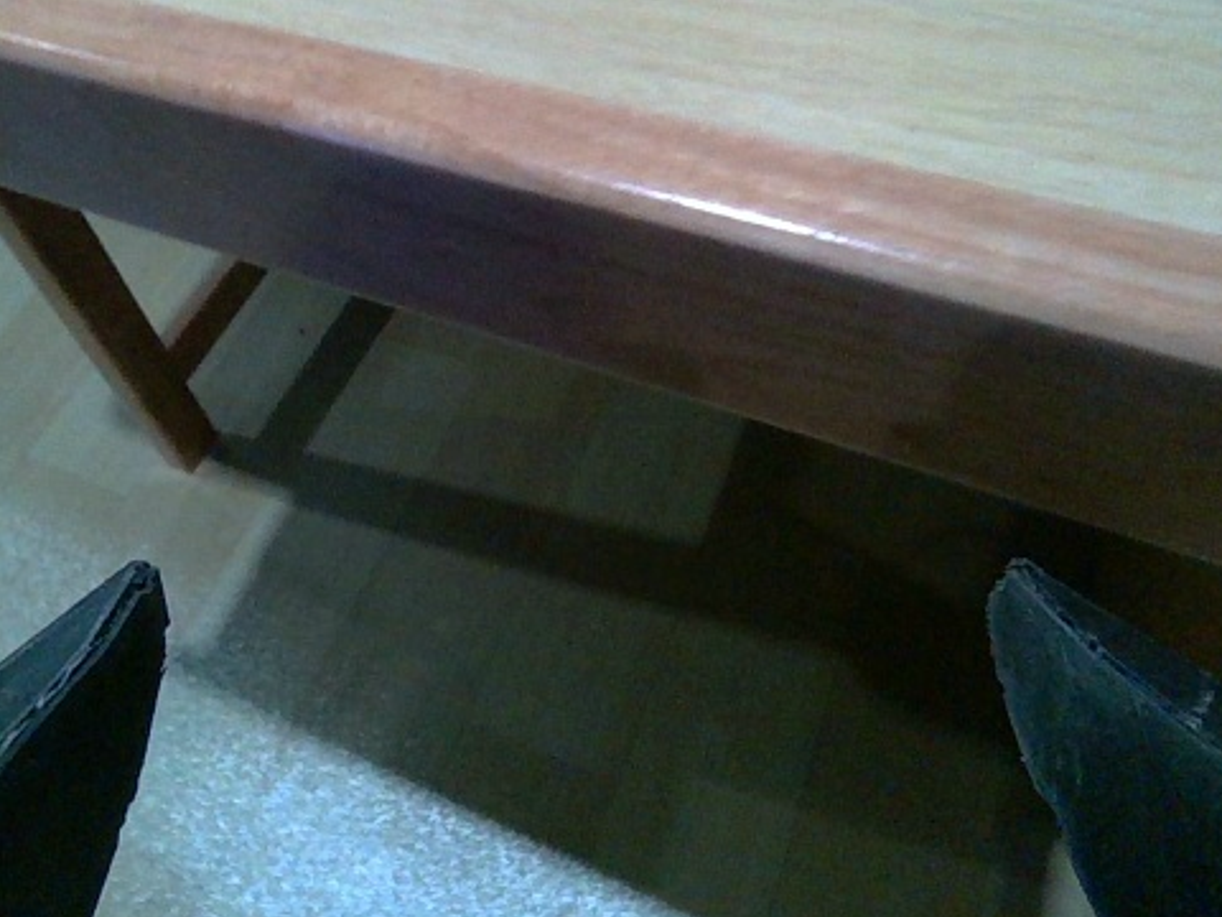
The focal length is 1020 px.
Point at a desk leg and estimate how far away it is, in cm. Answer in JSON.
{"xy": [54, 238], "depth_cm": 71.8}
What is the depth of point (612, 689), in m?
0.826
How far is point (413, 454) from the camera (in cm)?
98.1
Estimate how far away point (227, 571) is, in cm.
92.4
